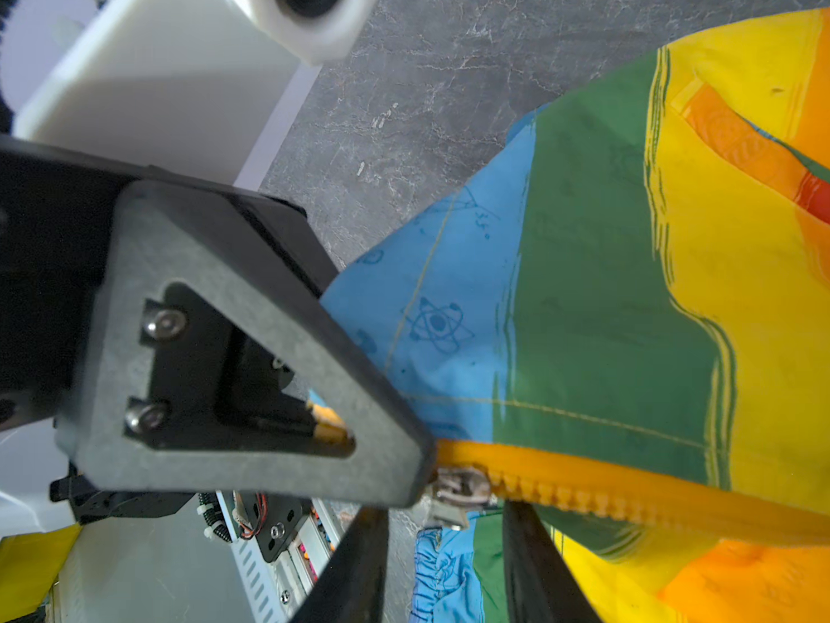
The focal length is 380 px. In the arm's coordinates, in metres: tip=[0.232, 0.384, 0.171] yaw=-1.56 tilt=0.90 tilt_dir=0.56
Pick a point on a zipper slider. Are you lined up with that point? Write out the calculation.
Zipper slider: at (458, 489)
Going straight down, the gripper lands at: (586, 450)
Gap right in the image ≈ 0.013 m, after correcting for the viewing angle (in raw pixels, the point is left of the landing spot)
Gap up in the image ≈ 0.008 m, after correcting for the viewing angle (in raw pixels, the point is below the landing spot)
Image right, in the arm's axes = (cos(yaw), sin(yaw)) = (cos(-1.56), sin(-1.56)) = (0.011, -1.000)
Image up, in the arm's axes = (-sin(yaw), cos(yaw)) = (1.000, 0.011)
Move = gap right * image right + gap up * image up = 0.013 * (0.011, -1.000) + 0.008 * (1.000, 0.011) = (0.008, -0.013) m
New position = tip + move = (0.232, 0.384) + (0.008, -0.013) = (0.240, 0.371) m
Length of the move = sqrt(0.008^2 + (-0.013)^2) = 0.015 m
Lined up (within 0.02 m)? 0.015 < 0.02, so yes
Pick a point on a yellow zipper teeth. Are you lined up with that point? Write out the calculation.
Yellow zipper teeth: at (533, 475)
Going straight down, the gripper lands at: (586, 450)
Gap right in the image ≈ 0.028 m, after correcting for the viewing angle (in raw pixels, the point is left of the landing spot)
Gap up in the image ≈ 0.011 m, after correcting for the viewing angle (in raw pixels, the point is below the landing spot)
Image right, in the arm's axes = (cos(yaw), sin(yaw)) = (cos(-1.56), sin(-1.56)) = (0.011, -1.000)
Image up, in the arm's axes = (-sin(yaw), cos(yaw)) = (1.000, 0.011)
Move = gap right * image right + gap up * image up = 0.028 * (0.011, -1.000) + 0.011 * (1.000, 0.011) = (0.011, -0.028) m
New position = tip + move = (0.232, 0.384) + (0.011, -0.028) = (0.243, 0.356) m
Length of the move = sqrt(0.011^2 + (-0.028)^2) = 0.030 m
Lined up (within 0.02 m)? 0.030 >= 0.02, so no
